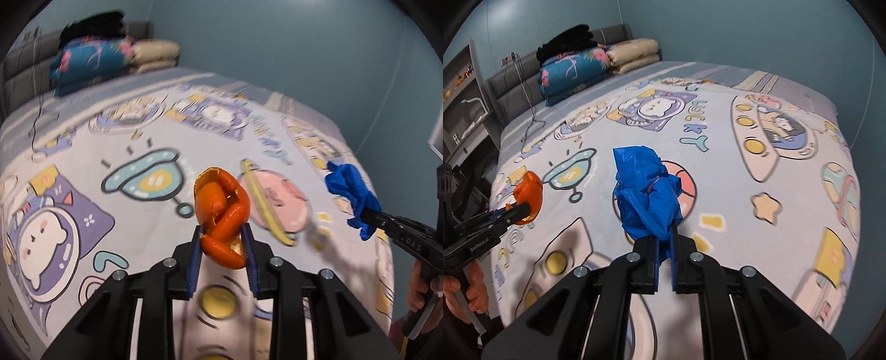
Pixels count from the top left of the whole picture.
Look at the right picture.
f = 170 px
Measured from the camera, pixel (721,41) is 104.2 cm away.
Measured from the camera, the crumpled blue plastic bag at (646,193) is 11.7 cm away.
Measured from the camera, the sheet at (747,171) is 27.2 cm away.
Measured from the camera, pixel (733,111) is 41.8 cm away.
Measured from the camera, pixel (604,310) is 4.4 cm away.
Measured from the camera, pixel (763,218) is 21.0 cm away.
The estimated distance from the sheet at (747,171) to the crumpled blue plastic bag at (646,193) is 22.3 cm.
